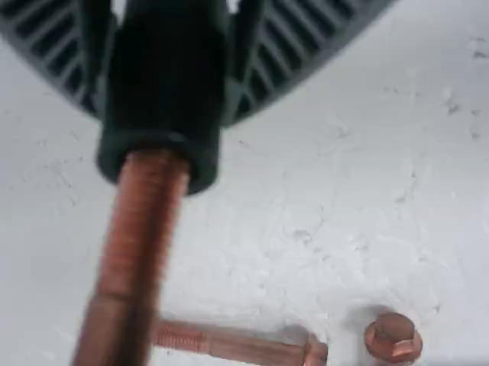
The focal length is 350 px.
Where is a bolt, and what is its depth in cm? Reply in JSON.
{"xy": [393, 339], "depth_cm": 18.4}
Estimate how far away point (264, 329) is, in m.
0.19
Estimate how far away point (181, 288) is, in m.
0.21
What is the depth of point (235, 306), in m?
0.20
